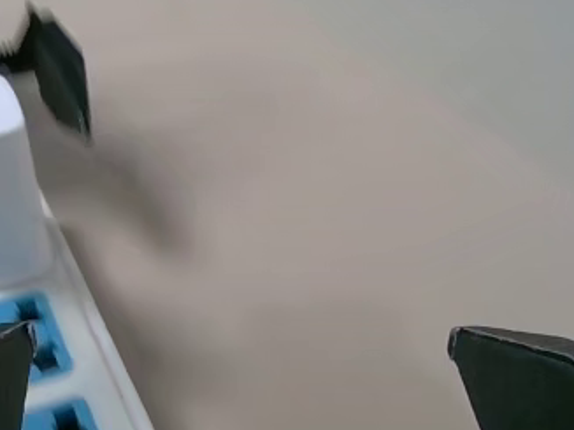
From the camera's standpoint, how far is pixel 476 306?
0.25 metres

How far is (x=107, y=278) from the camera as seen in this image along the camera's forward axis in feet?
0.77

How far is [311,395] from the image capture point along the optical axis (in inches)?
7.97

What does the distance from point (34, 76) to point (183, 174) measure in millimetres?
74

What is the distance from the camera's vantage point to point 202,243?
0.26 metres

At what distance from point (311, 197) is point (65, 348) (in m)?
0.14

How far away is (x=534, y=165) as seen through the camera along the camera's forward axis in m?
0.34

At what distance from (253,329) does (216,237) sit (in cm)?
5.1

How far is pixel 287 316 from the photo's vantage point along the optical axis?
0.754 ft

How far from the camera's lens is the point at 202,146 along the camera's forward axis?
12.52 inches

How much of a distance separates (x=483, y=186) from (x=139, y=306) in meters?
0.17

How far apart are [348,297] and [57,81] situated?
0.13 m

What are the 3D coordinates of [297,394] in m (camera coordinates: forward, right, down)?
(0.202, 0.003, 0.052)

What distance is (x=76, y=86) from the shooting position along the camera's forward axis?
23.1cm

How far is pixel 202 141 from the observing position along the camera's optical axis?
32.3 centimetres

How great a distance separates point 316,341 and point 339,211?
78 millimetres

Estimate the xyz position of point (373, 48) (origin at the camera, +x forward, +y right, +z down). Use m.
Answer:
(0.452, 0.052, -0.103)

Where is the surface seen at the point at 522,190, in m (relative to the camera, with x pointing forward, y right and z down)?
(0.319, 0.100, -0.010)
